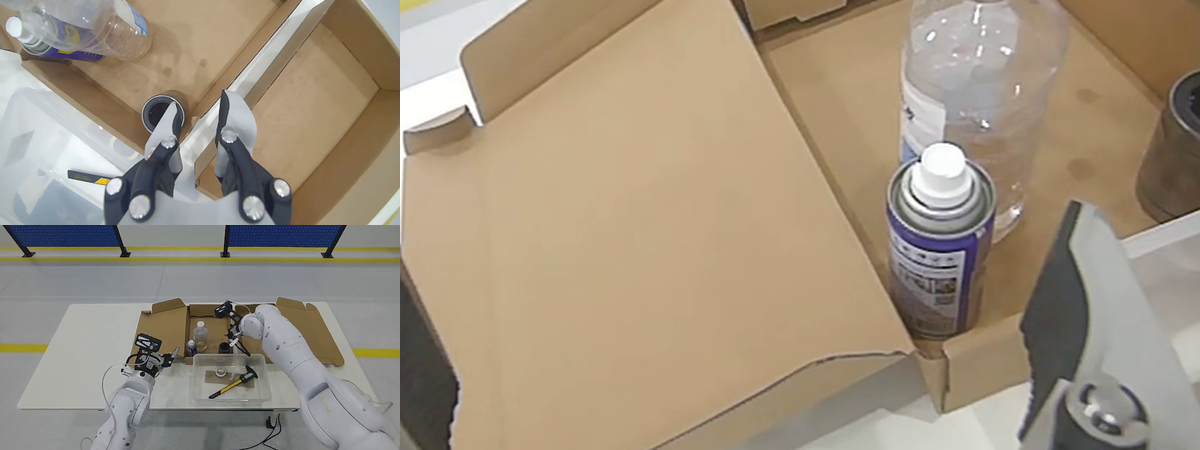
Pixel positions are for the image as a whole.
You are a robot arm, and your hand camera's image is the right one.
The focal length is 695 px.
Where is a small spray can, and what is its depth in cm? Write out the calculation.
Pixel: (942, 245)
Opposite edges: (888, 241), (992, 241)
Size in the image = 992 - 888 = 104 px
Real size ≈ 4.2 cm
Depth = focal length * real size / size in the image = 695 * 4.2 / 104 = 28.1 cm
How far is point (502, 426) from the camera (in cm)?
36.0
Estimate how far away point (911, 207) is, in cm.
28.3
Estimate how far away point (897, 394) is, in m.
0.33
